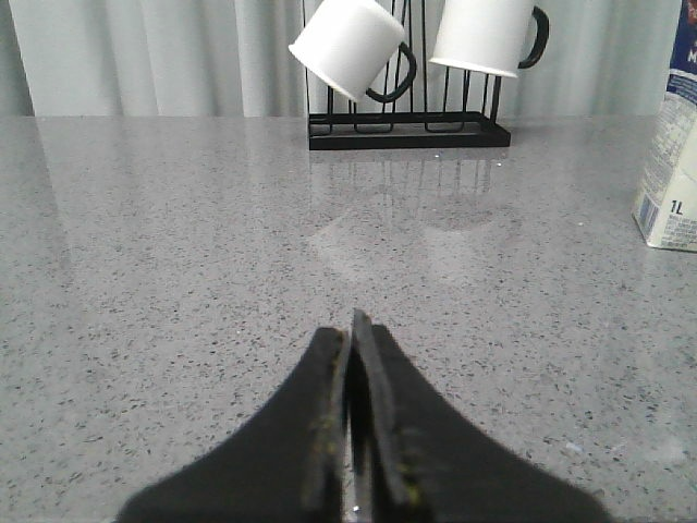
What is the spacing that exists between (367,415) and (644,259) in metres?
0.31

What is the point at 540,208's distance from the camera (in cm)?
42.7

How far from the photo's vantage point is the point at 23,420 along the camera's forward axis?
21.4 centimetres

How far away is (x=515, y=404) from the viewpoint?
0.22 m

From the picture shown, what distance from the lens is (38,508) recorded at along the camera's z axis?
0.18 m

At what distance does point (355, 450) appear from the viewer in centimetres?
10.5

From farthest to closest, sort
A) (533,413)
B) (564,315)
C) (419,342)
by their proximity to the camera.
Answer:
(564,315)
(419,342)
(533,413)

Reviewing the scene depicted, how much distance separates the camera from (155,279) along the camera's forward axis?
320 mm

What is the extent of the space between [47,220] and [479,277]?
0.32m

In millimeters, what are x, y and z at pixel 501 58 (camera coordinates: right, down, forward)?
(149, -176, 528)

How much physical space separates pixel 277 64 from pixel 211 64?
0.294ft

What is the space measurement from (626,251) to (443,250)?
11.9cm

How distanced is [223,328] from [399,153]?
350 mm

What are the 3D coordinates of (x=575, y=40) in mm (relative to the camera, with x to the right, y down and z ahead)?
(308, -268, 735)

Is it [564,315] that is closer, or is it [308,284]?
[564,315]

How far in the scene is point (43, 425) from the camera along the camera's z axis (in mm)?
211

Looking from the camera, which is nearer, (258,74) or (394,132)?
(394,132)

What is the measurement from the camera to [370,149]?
22.92 inches

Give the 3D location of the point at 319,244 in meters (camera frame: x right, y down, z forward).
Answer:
(-0.020, 0.005, 0.364)

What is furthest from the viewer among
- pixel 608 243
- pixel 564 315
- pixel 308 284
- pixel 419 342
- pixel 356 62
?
pixel 356 62

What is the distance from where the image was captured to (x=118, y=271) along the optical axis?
328 mm

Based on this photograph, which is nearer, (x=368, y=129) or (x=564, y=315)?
(x=564, y=315)

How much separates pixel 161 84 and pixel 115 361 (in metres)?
0.56
